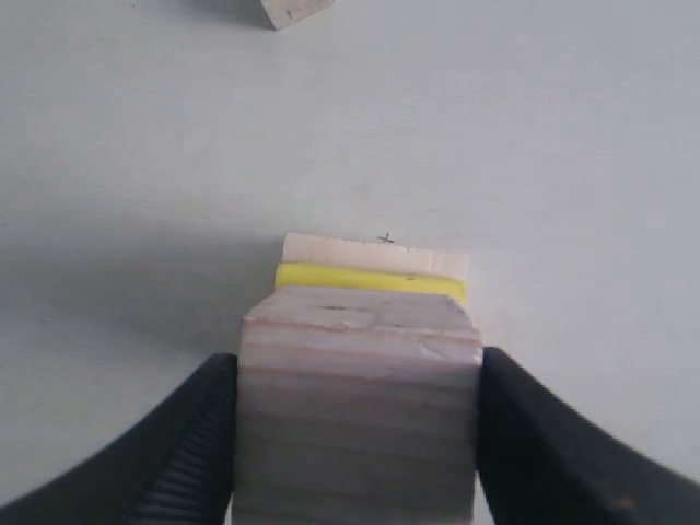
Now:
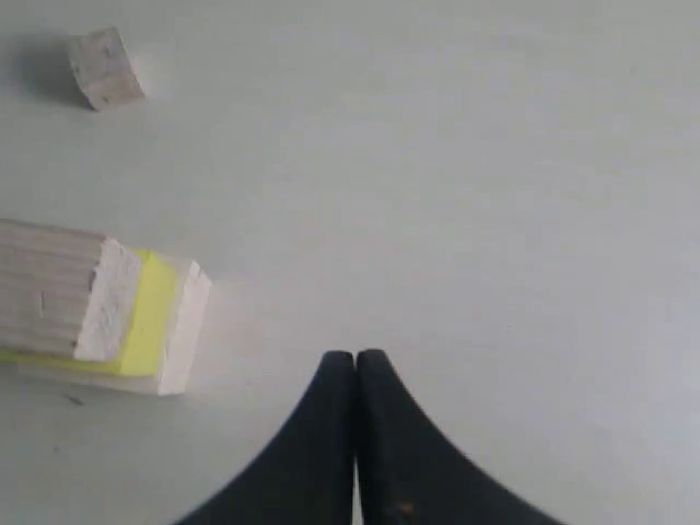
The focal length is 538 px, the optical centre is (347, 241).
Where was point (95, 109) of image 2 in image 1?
[275, 27]
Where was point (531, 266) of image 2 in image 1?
out of view
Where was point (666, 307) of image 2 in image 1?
out of view
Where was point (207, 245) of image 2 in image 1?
[438, 205]
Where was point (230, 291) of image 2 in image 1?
[474, 264]
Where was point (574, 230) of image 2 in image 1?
out of view
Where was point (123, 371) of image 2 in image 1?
hidden
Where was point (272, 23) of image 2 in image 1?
out of view
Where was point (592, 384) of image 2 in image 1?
out of view
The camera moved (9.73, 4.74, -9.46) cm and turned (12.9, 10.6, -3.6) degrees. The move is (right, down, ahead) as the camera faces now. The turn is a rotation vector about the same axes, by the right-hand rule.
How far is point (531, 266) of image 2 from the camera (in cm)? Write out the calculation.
In image 1: out of view, so can't triangulate
Depth ≈ 42.2 cm
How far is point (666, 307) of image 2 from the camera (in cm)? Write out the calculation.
In image 1: out of view, so can't triangulate
Depth ≈ 42.5 cm
